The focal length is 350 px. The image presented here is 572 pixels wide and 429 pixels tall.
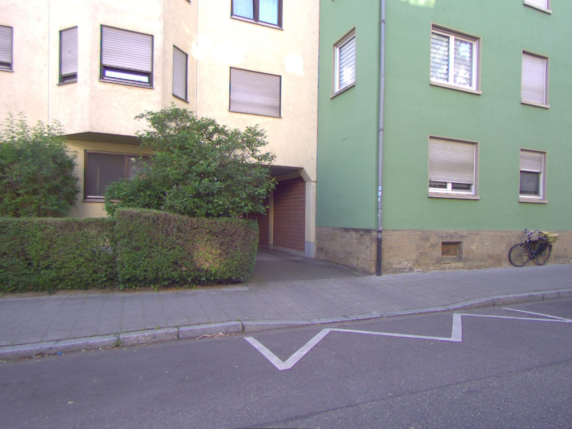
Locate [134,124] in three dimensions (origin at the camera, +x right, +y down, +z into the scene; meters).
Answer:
(-3.73, -2.13, 8.57)

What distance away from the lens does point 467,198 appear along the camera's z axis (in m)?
10.5

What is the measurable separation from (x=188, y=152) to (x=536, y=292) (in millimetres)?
7967

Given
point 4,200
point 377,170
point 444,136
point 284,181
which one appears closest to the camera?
point 4,200

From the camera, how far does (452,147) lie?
10376 millimetres

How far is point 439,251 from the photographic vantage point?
33.6 feet

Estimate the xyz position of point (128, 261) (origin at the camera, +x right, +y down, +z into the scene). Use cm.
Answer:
(-289, 83, 632)

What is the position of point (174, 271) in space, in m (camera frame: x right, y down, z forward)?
(-2.13, 1.05, 6.64)

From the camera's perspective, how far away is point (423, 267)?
9.81m

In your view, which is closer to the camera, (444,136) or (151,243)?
(151,243)

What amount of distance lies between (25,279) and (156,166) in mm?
3074

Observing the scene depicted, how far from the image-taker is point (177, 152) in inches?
280

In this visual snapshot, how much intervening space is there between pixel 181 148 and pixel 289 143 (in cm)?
479

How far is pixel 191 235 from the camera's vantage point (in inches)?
266

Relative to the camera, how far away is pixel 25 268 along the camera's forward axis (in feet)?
20.3

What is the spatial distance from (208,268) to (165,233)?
1071mm

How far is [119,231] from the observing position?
6.25 meters

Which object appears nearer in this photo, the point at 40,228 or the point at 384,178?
the point at 40,228

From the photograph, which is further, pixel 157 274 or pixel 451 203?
pixel 451 203

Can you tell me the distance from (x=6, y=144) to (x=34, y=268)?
243 cm

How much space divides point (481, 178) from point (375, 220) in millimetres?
4145

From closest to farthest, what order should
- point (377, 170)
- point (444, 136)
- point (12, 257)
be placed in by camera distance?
point (12, 257) < point (377, 170) < point (444, 136)

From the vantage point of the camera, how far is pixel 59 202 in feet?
24.3
